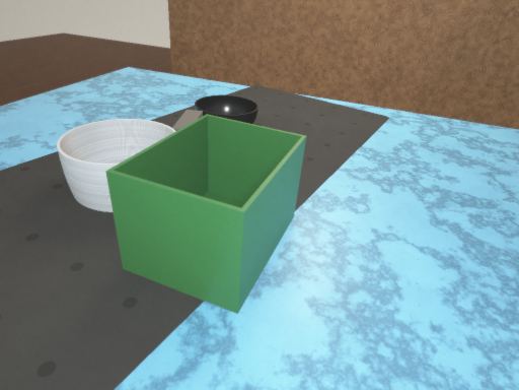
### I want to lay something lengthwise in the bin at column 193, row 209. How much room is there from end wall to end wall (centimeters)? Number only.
11.3

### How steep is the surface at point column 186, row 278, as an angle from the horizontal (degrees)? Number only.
90

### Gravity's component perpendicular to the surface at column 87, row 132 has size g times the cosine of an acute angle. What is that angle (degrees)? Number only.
89

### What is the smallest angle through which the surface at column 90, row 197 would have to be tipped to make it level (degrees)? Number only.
83

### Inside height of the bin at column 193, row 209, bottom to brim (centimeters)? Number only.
7.5

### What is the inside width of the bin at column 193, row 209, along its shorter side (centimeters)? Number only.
8.3

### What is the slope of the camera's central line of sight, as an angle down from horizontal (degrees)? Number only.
32

